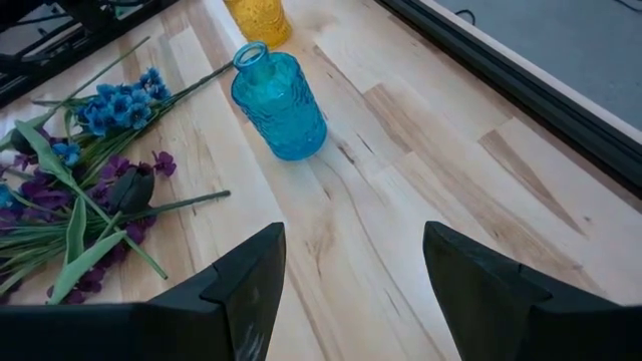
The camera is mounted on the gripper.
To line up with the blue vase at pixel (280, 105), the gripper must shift left.
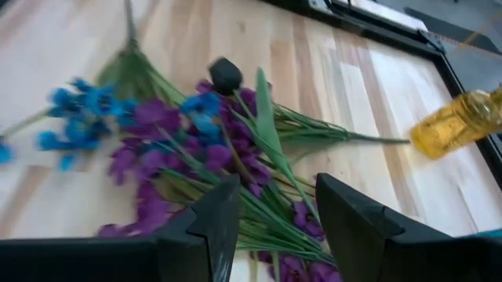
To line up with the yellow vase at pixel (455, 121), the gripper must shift right.
